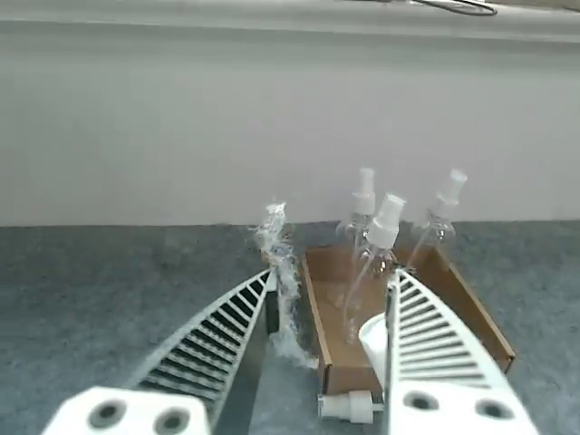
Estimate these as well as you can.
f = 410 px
Is it the case that the surface at (x=183, y=25) lies farther from the camera than the cardboard box @ (x=318, y=332)? Reply YES or NO. Answer: YES
Is it the case that the surface at (x=210, y=43) lies farther from the camera than the surface at (x=167, y=224)? Reply YES or NO. Answer: NO
Is it the case that the surface at (x=418, y=25) lies farther from the camera than the surface at (x=185, y=157)? Reply YES or NO. Answer: NO
